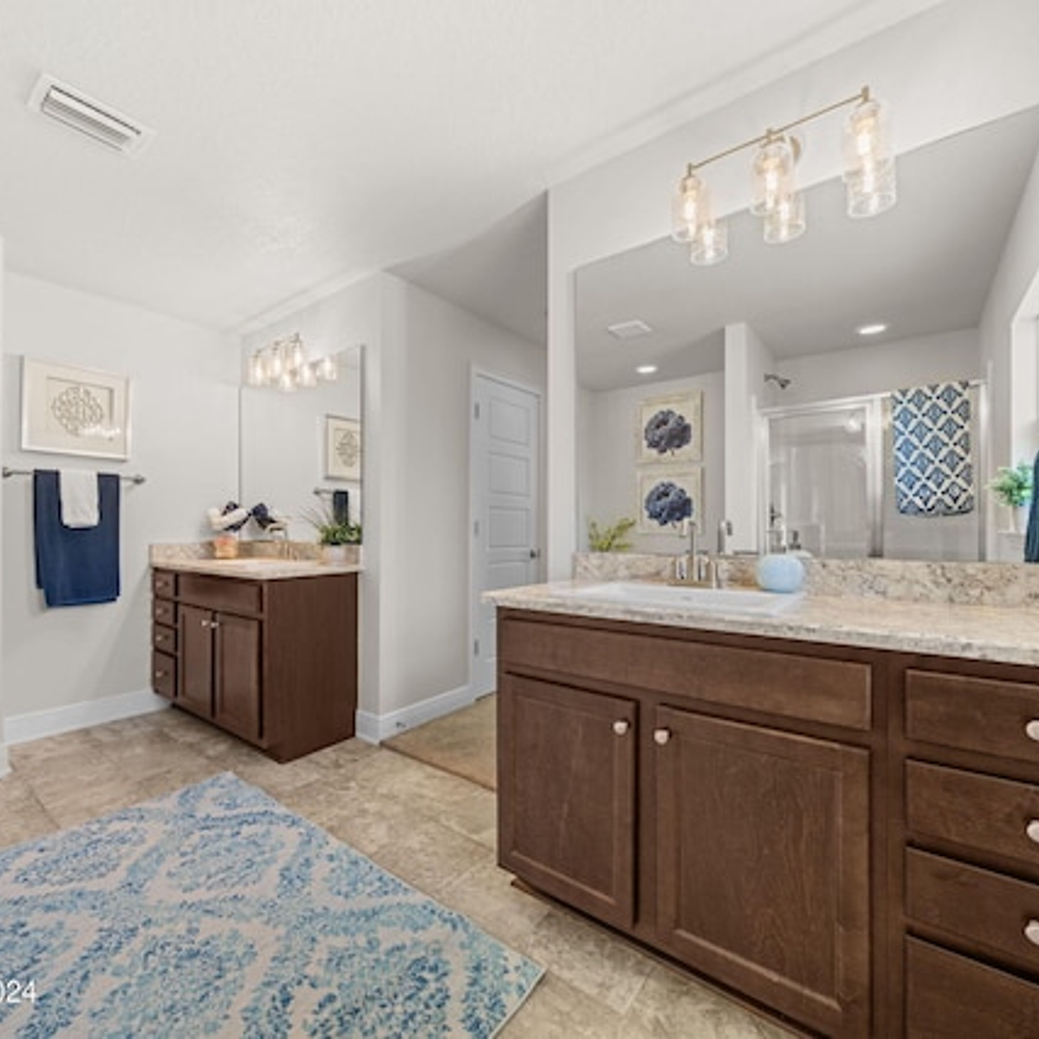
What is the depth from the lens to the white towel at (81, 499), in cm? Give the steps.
Opposite edges: (79, 470), (79, 529)
Physical size parallel to the image plane ≈ 31.4 cm
Size in the image = 529 − 470 = 59 px
Focal length ≈ 580 px
Distance from the camera = focal length × physical size / size in the image = 580 × 31.4 / 59 = 308.7 cm
